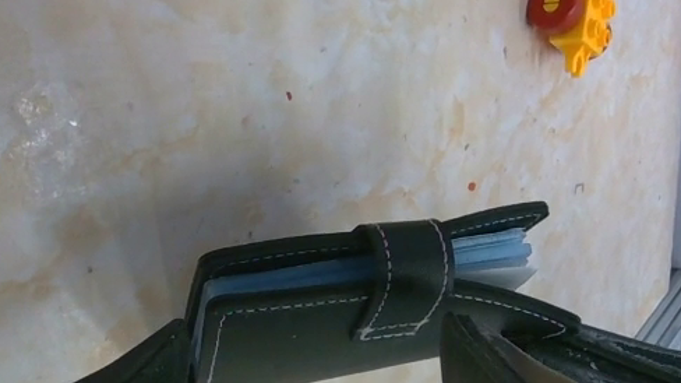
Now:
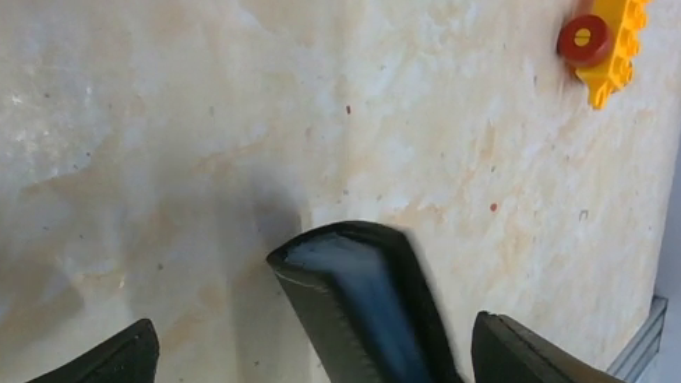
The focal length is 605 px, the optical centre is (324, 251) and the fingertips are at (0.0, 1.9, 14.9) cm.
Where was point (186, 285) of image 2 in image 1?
[121, 287]
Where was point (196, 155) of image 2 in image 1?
[117, 153]
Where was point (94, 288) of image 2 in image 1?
[16, 296]
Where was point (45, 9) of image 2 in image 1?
out of view
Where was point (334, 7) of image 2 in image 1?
out of view
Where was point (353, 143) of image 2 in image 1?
[299, 130]
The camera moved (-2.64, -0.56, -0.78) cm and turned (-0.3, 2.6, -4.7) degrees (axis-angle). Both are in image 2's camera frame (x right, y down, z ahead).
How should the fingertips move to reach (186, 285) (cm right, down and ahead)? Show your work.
Match in image 1: (121, 287)
Lens distortion: small
With the camera's turn undone = (121, 287) rotated by (0.3, -2.6, 4.7) degrees = (88, 266)
Disparity in x = 88 - 186 = -98 px
Pixels from centre = 88 - 324 = -236 px
Depth = (focal length * move right - pixels from centre * move ahead) / disparity = (605 * (-2.64) - (-236) * (-0.78)) / (-98) = (-1597.2 - 184.08) / (-98) = -1781.28 / (-98) = 18.2 cm
Right of the camera = (x - centre x) * depth / focal length = (186 - 324) * 18.2 / 605 = -4.2 cm
Down from the camera = (y - centre y) * depth / focal length = (285 - 251) * 18.2 / 605 = 1.0 cm
Offset = (right, down, depth) - fingertips = (-4.2, 1.0, 18.2) - (0.0, 1.9, 14.9) = (-4.2, -0.9, 3.3) cm
Is that point where the fingertips would close? no
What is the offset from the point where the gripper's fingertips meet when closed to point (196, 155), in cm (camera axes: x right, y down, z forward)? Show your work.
Match in image 1: (117, 153)
Lens distortion: small
With the camera's turn undone = (117, 153) rotated by (0.3, -2.6, 4.7) degrees = (95, 130)
Disparity in x = 95 - 196 = -101 px
Pixels from centre = 95 - 324 = -229 px
Depth = (focal length * move right - pixels from centre * move ahead) / disparity = (605 * (-2.64) - (-229) * (-0.78)) / (-101) = (-1597.2 - 178.62) / (-101) = -1775.82 / (-101) = 17.6 cm
Right of the camera = (x - centre x) * depth / focal length = (196 - 324) * 17.6 / 605 = -3.7 cm
Down from the camera = (y - centre y) * depth / focal length = (155 - 251) * 17.6 / 605 = -2.8 cm
Offset = (right, down, depth) - fingertips = (-3.7, -2.8, 17.6) - (0.0, 1.9, 14.9) = (-3.7, -4.7, 2.7) cm
Is that point where the fingertips would close? no
